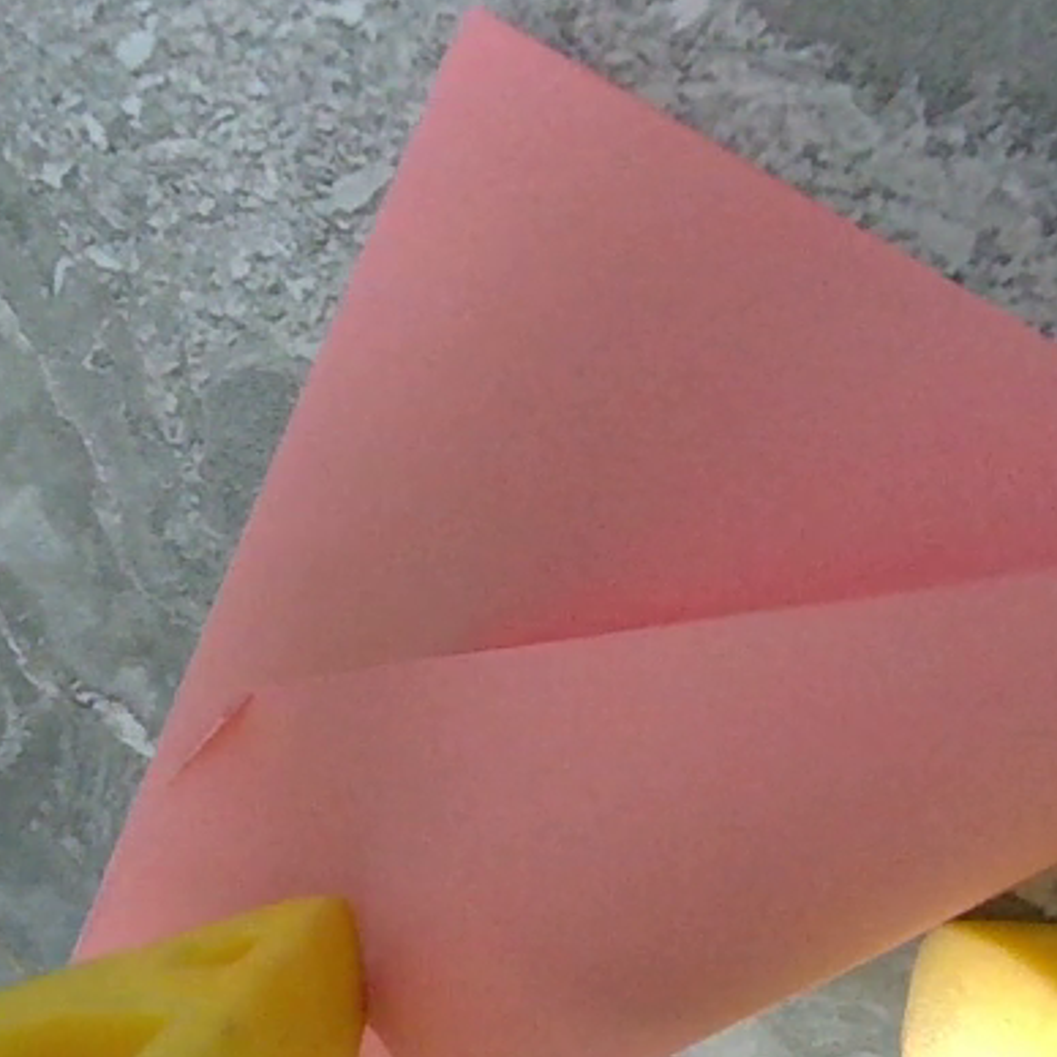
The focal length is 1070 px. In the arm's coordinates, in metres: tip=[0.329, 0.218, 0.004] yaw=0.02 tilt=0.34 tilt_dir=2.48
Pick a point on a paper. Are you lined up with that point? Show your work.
Paper: pixel (745, 676)
Going straight down, the gripper lands at: (674, 943)
Gap right in the image ≈ 0.007 m
Gap up in the image ≈ 0.027 m
Image right, in the arm's axes = (cos(yaw), sin(yaw)) = (cos(0.02), sin(0.02)) = (1.000, 0.020)
Image up, in the arm's axes = (-sin(yaw), cos(yaw)) = (-0.020, 1.000)
Move = gap right × image right + gap up × image up = 0.007 × (1.000, 0.020) + 0.027 × (-0.020, 1.000) = (0.006, 0.027) m
New position = tip + move = (0.329, 0.218) + (0.006, 0.027) = (0.335, 0.245) m
Length of the move = √(0.006² + 0.027²) = 0.028 m
Lined up (within 0.02 m)? 0.028 ≥ 0.02, so no
